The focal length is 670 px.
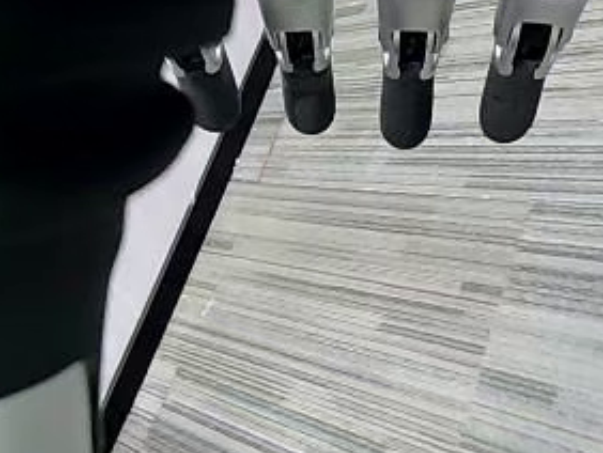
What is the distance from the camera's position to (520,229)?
756 millimetres

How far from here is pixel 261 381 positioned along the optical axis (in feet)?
2.958

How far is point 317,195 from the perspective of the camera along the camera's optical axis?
0.990m

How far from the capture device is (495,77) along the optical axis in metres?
0.160

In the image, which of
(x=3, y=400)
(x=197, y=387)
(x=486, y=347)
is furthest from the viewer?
(x=197, y=387)

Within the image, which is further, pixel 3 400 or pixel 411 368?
pixel 411 368

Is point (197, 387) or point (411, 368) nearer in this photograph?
point (411, 368)

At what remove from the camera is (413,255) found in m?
0.833

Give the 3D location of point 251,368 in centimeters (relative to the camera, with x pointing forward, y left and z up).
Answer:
(92.4, 6.9, -19.5)

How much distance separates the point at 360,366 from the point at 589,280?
287 millimetres

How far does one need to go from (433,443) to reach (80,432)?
68.7 cm

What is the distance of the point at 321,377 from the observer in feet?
2.762

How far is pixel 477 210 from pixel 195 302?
477 millimetres

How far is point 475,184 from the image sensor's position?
2.699 ft

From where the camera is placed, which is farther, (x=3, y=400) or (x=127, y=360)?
(x=127, y=360)

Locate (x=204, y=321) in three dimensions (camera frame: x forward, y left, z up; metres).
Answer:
(1.030, 0.146, -0.144)

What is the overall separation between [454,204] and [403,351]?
195 mm

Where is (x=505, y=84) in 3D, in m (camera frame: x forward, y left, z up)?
(0.158, -0.048, 0.033)

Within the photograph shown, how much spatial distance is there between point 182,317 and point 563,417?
0.619 metres

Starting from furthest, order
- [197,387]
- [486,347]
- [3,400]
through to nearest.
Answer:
1. [197,387]
2. [486,347]
3. [3,400]

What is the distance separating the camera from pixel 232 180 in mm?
1133

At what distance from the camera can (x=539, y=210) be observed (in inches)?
29.59

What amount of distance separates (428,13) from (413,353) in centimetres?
66.5
